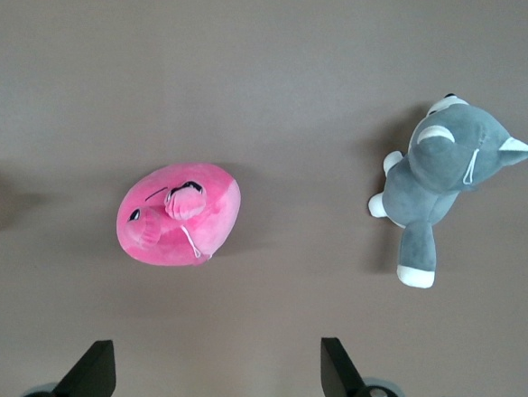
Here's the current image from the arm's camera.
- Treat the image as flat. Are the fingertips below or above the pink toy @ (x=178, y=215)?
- below
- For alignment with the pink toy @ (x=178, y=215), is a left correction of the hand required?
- yes
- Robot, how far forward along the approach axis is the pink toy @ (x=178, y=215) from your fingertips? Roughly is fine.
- 25 cm
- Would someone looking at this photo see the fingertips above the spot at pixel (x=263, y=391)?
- yes
